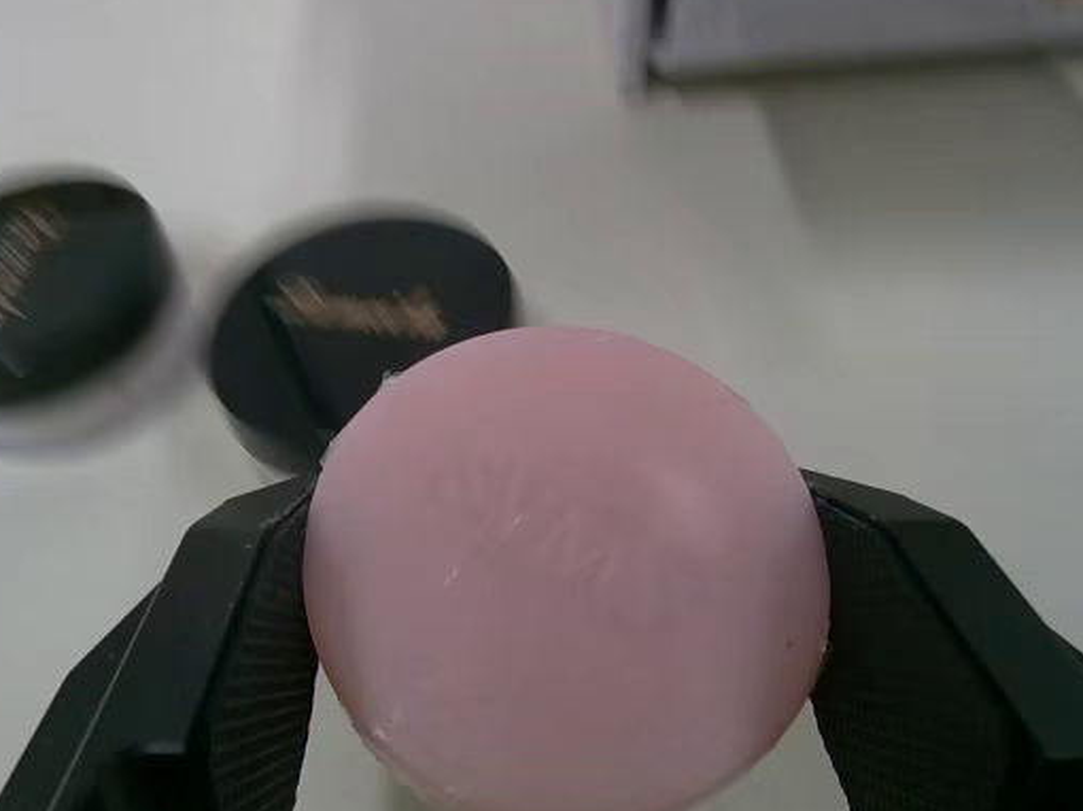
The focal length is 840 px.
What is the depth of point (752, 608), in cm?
8.2
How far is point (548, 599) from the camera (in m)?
0.08
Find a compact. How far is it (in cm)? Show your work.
Pixel: (353, 300)
Opposite edges: (225, 405), (470, 229)
Apparent size = sqrt((470 - 225)^2 + (405 - 229)^2) = 302 px
True size ≈ 5.3 cm
Depth = focal length * true size / apparent size = 840 * 5.3 / 302 = 14.7 cm
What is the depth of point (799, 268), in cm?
17.5
